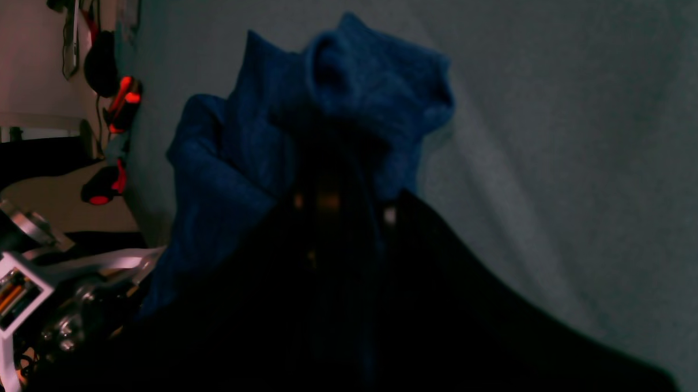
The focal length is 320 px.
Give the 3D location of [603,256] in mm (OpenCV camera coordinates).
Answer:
(69, 16, 84)

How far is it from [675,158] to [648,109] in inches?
0.53

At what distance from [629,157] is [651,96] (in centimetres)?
1.5

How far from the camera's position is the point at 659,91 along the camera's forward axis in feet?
0.246

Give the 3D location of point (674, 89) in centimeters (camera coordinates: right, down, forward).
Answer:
(7.8, -2.6, 7.3)

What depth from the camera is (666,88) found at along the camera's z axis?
7.4cm

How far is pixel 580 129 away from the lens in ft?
0.284

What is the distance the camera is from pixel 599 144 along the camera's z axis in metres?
0.084

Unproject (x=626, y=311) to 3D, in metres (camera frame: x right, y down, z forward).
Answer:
(0.073, 0.030, 0.081)

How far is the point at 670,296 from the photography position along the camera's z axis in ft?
0.245

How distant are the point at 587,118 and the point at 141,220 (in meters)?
0.449

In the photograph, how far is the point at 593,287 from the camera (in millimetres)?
86

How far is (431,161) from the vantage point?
0.110 meters

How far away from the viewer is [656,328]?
7.7cm

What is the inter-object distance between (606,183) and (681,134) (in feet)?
0.060

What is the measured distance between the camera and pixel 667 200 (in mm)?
75

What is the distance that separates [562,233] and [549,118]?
34 mm
